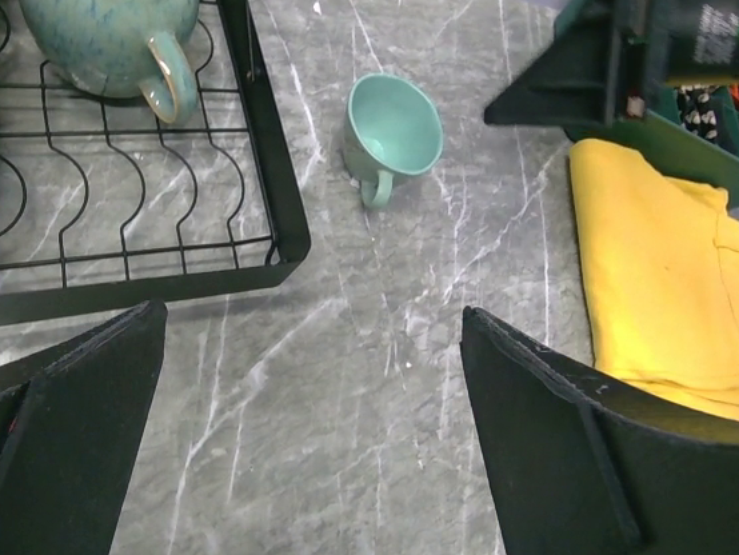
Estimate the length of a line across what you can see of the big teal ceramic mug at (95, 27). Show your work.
Actual size: about 9.8 cm
Edges: (28, 27), (194, 27)
Size in the image = 194 - 28 = 166 px
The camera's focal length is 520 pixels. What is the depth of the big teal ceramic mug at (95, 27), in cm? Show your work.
Depth = focal length * actual size / size in the image = 520 * 9.8 / 166 = 30.7 cm
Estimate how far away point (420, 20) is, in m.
0.578
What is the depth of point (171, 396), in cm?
32.9
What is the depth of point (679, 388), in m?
0.491
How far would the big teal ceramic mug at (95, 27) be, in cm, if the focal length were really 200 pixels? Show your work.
Depth = focal length * actual size / size in the image = 200 * 9.8 / 166 = 11.8 cm
